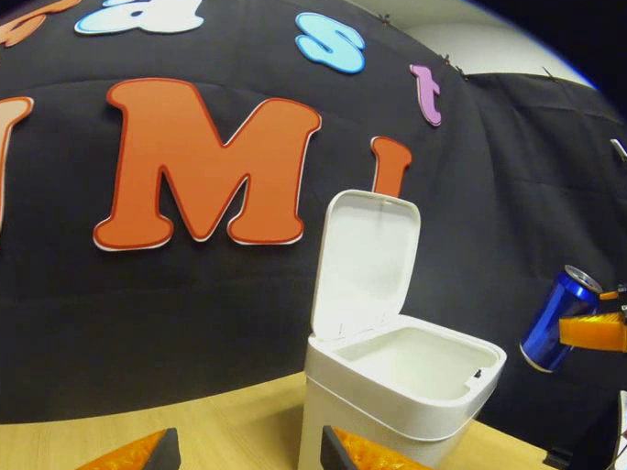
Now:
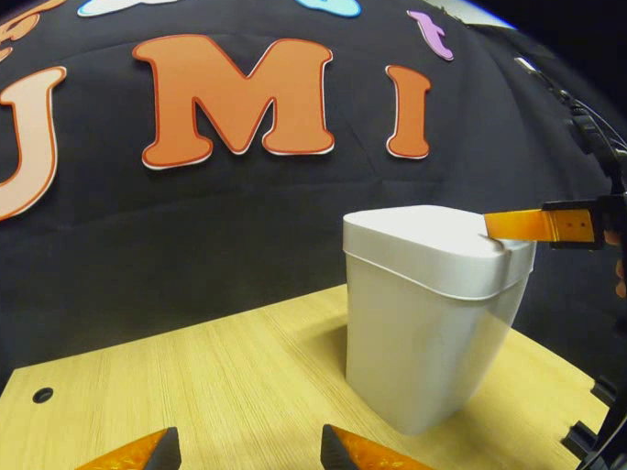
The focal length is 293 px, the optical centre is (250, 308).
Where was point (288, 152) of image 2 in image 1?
[253, 242]
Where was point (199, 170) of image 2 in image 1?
[154, 255]
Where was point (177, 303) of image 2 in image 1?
[117, 391]
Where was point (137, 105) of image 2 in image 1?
[98, 166]
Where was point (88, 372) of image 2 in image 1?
[27, 443]
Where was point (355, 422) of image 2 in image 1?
out of view
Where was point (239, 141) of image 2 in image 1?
[203, 226]
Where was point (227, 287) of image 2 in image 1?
[171, 379]
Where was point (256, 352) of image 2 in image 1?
[198, 448]
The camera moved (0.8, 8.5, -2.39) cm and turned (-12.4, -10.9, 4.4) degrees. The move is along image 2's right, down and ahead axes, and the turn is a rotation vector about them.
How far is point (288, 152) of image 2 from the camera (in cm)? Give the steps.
Same point in image 1: (253, 242)
Lens distortion: too large to triangulate
Estimated depth ~ 44.4 cm
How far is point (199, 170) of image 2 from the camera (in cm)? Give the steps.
Same point in image 1: (154, 255)
Lens distortion: too large to triangulate
Estimated depth ~ 42.1 cm
